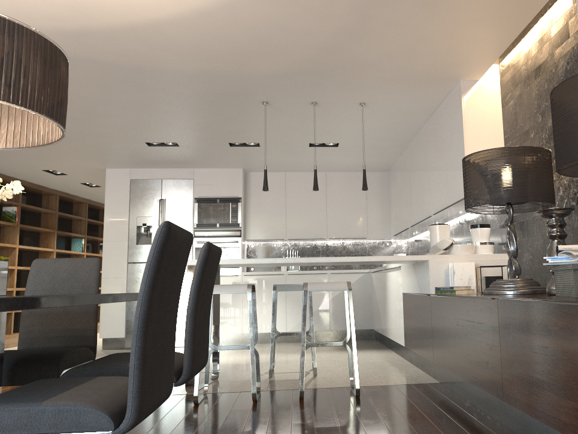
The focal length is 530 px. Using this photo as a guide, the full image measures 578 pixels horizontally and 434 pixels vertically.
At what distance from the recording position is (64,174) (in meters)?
8.27

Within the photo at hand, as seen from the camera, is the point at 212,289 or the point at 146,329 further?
the point at 212,289

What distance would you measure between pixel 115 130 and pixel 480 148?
388cm

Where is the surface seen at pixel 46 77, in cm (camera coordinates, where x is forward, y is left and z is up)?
(207, 89, 52)

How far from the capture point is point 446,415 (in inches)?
119

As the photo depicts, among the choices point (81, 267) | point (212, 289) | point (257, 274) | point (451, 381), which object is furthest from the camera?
point (257, 274)

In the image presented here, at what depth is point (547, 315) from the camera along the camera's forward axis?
215 cm

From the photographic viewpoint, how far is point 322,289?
3742 millimetres

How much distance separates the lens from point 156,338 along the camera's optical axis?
5.15 feet

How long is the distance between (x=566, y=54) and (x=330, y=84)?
6.39 ft

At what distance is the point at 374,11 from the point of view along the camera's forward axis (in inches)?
131

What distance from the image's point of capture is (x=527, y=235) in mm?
3860

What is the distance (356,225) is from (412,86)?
3.59m

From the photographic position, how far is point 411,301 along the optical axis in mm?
4839

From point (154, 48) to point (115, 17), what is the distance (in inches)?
17.7

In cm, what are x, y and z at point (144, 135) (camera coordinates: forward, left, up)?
(617, 161, 92)

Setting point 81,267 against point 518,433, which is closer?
point 518,433

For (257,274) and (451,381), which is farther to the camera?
(257,274)

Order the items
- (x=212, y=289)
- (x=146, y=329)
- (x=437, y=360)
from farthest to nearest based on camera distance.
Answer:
(x=437, y=360) > (x=212, y=289) > (x=146, y=329)

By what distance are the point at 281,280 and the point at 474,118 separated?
4041 mm

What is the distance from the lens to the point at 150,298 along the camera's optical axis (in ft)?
4.94

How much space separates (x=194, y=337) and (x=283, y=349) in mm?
4635

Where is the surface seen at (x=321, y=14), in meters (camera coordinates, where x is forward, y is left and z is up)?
(3.37, -0.21, 1.30)
